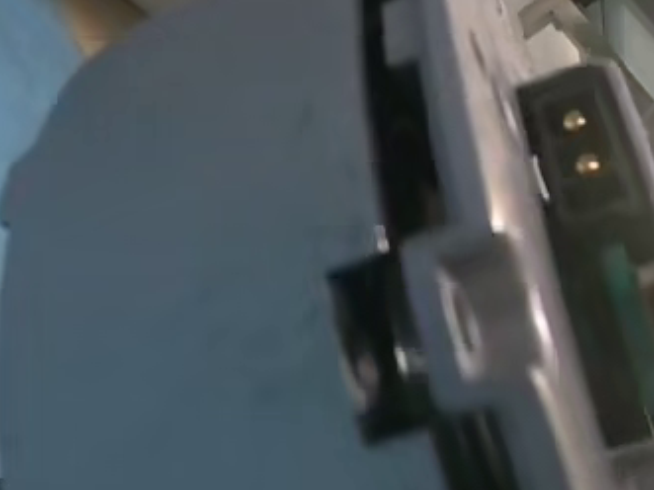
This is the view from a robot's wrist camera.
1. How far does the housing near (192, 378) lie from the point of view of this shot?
0.059 meters
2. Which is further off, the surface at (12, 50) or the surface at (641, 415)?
the surface at (12, 50)
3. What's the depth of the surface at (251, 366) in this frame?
0.058 meters
